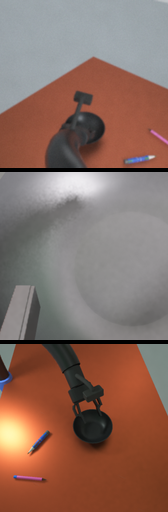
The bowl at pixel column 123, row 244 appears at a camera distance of 7.1 inches.
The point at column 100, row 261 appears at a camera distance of 7.1 inches.
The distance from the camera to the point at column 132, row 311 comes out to 6.9 inches.
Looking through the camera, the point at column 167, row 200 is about 7.0 inches away.
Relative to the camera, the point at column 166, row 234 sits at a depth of 7.0 inches.
